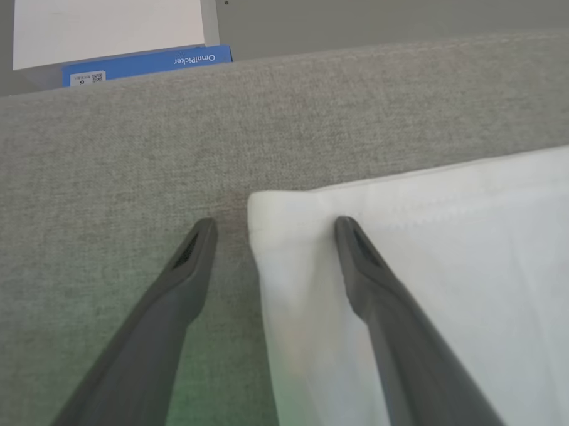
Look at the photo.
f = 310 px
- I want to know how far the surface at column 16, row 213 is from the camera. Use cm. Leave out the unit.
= 11.2
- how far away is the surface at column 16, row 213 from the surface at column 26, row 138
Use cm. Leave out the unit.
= 3.2
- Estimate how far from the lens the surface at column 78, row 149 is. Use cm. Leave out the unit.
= 11.9
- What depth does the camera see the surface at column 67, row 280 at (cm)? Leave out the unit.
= 10.8
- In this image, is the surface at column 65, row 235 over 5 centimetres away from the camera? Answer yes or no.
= Yes
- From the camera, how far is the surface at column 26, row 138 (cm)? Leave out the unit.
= 11.8
